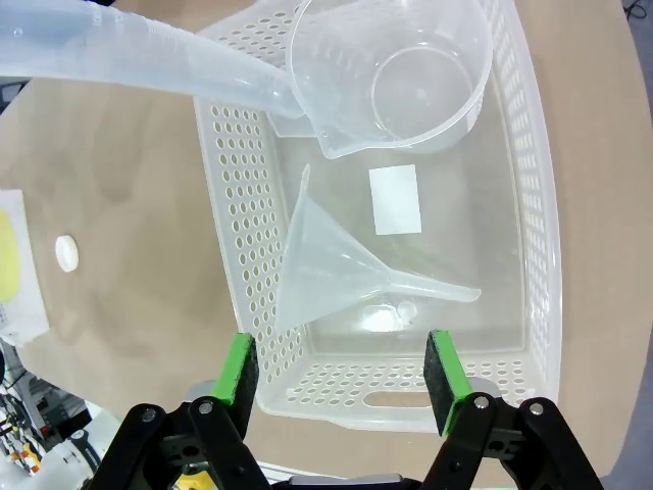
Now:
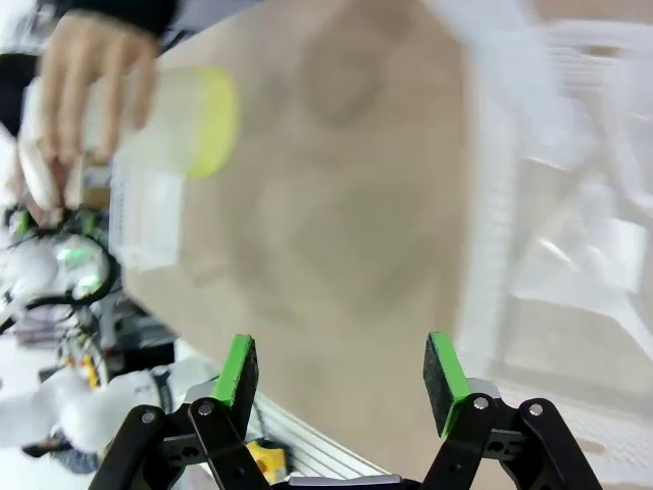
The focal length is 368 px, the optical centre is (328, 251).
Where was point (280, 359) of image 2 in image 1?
[152, 391]
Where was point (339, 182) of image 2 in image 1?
[136, 214]
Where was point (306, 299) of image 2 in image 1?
[148, 329]
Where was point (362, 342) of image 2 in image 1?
[203, 354]
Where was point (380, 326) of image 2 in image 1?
[209, 335]
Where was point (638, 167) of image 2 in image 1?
[392, 108]
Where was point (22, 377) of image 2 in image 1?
out of view
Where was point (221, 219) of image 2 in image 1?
[65, 277]
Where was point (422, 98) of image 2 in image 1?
[179, 112]
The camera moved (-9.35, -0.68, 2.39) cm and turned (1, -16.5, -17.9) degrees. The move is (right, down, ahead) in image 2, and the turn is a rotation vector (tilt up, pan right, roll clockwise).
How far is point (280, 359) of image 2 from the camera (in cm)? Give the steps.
Same point in image 1: (152, 391)
Lens distortion: too large to triangulate
Depth: about 47.9 cm
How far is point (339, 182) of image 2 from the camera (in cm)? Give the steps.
Same point in image 1: (136, 214)
Lens distortion: too large to triangulate
Depth: about 40.1 cm
